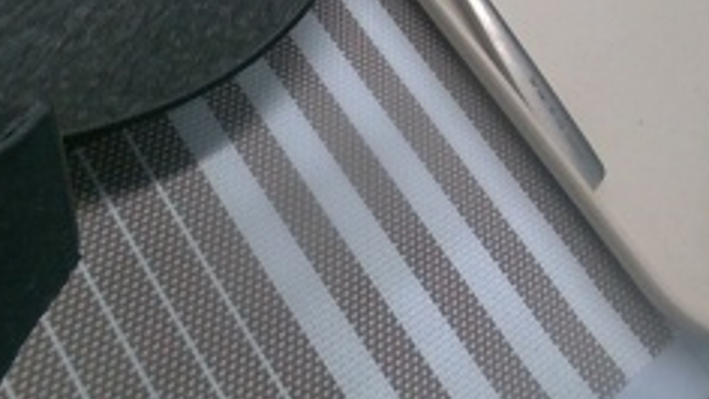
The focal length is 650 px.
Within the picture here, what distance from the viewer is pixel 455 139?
196 millimetres

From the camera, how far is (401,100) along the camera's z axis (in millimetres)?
197

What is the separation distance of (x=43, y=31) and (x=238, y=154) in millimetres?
57

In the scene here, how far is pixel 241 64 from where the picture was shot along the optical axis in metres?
0.163

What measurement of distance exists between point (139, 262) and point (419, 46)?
0.108 metres

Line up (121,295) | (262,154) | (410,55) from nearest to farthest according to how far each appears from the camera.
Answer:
(121,295) → (262,154) → (410,55)

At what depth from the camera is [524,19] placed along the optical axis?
0.219 metres

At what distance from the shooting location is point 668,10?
23.5 centimetres

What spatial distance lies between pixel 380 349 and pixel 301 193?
0.046 m

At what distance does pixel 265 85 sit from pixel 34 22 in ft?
0.202

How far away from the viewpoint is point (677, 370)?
182mm

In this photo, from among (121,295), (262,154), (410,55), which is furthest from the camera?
(410,55)

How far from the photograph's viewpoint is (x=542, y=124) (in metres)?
0.196

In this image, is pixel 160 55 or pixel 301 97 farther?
pixel 301 97

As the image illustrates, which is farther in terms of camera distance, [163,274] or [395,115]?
[395,115]

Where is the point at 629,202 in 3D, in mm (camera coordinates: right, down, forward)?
(84, 1, 199)

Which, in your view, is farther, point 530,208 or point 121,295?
point 530,208

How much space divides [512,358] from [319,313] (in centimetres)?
5.2

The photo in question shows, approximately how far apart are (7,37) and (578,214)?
162 mm

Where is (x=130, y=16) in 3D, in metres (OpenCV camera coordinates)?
(-0.058, -0.048, 0.168)

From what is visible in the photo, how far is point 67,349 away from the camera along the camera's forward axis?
149 millimetres

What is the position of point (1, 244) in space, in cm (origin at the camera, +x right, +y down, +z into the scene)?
(-3.8, 0.5, 7.1)

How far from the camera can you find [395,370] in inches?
6.47
